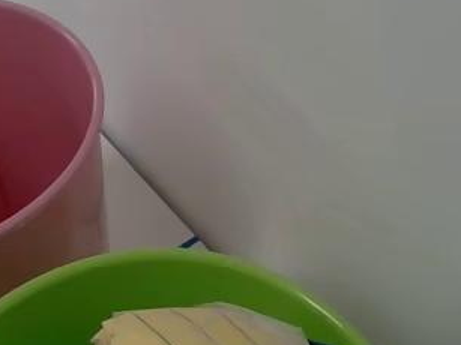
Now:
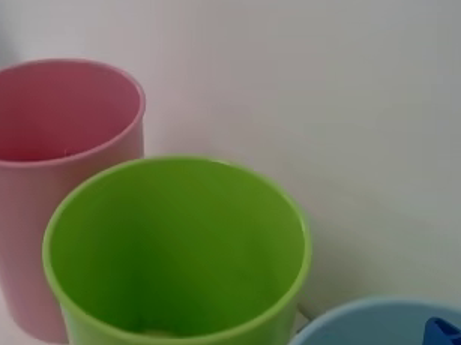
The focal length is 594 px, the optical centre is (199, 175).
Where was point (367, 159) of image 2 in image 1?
out of view
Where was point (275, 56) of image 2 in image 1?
[342, 17]
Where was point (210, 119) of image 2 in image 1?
[211, 89]
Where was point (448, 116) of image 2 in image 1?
out of view
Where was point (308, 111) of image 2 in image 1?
[394, 123]
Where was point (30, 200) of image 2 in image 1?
out of view
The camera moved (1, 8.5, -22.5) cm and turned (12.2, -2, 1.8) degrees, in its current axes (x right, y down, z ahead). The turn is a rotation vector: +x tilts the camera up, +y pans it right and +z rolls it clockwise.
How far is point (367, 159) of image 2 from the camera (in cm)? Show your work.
In image 1: out of view, so can't triangulate
Depth by eye: about 46.5 cm
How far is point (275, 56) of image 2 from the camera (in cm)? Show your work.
In image 1: (342, 17)
Lens distortion: small
Corrected for the turn = (342, 17) rotated by (-12.2, 2, -1.8) degrees = (356, 142)
Parallax in y = 142 - 56 = 86 px
Pixels from centre = 142 - 175 = -33 px
Depth = (focal length * move down - pixels from centre * move ahead) / parallax = (594 * 8.5 - (-33) * (-22.5)) / 86 = (5049 - 742.5) / 86 = 4306.5 / 86 = 50.1 cm
